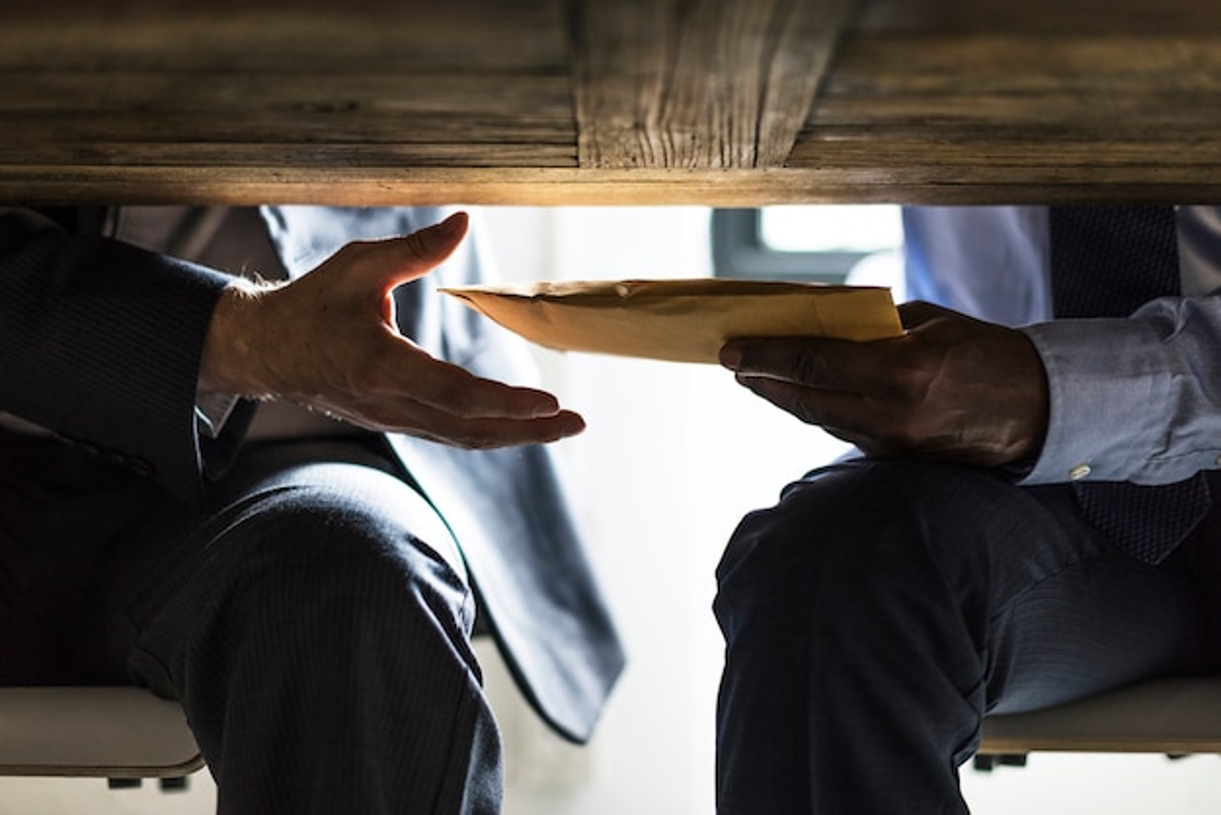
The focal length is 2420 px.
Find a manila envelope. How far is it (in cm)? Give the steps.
Position in the image: (679, 312)
Edge pixels: (441, 289), (898, 316)
Apparent size = √((898 − 441)² + (316 − 289)²) = 458 px
Physical size ≈ 23.0 cm
Distance from the camera = focal length × physical size / apparent size = 2420 × 23.0 / 458 = 121.5 cm
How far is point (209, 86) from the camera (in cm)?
108.3
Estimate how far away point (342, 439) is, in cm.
156.6
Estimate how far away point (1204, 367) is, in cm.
133.2
